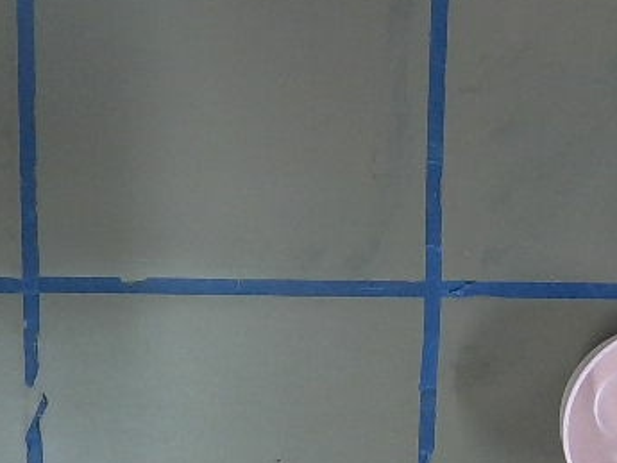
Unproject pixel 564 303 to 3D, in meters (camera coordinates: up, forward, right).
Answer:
(-0.044, 0.503, 0.157)

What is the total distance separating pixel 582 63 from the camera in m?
0.499

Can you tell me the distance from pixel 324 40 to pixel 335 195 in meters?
0.091

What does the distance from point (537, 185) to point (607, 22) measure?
0.338 ft

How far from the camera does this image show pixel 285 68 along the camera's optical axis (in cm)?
50.2

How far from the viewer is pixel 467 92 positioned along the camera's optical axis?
0.500m

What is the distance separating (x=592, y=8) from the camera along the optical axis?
1.633 ft

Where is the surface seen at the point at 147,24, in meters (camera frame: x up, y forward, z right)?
(0.121, 0.503, -0.094)

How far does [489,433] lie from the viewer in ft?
1.658

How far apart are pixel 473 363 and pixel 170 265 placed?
7.65 inches

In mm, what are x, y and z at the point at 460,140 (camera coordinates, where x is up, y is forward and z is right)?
(54, 501, 91)

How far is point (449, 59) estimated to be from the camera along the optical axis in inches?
19.69

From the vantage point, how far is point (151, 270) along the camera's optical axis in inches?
19.91

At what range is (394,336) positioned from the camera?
1.655 feet

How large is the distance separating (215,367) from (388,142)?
0.172 meters

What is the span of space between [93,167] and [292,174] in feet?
0.388

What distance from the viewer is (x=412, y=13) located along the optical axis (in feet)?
1.640

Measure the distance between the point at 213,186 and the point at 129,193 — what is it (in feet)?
0.166
